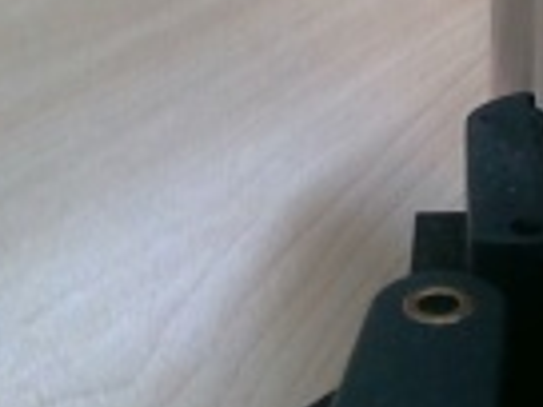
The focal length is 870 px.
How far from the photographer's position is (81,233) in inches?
10.10

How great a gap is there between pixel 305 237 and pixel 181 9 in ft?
0.282

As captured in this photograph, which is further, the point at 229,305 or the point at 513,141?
the point at 229,305

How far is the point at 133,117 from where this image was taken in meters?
0.273

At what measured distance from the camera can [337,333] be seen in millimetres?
261

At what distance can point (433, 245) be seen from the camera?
0.092m

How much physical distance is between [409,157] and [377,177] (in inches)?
0.59

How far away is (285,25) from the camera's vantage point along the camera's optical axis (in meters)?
0.298

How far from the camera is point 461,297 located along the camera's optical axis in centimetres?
7.4

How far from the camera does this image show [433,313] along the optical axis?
0.246 feet

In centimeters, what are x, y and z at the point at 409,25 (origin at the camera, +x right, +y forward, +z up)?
(5.0, 31.1, 6.5)

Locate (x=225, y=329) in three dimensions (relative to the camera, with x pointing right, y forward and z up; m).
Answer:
(-0.011, 0.254, -0.035)

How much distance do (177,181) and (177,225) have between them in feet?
0.045

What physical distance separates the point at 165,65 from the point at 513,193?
207mm

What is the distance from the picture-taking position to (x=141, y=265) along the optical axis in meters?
0.256

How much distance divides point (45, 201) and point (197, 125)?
0.048m

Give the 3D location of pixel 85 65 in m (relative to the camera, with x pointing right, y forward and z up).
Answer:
(-0.054, 0.276, 0.042)

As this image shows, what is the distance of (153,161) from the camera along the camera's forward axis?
0.882ft

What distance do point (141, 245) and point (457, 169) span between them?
106 millimetres
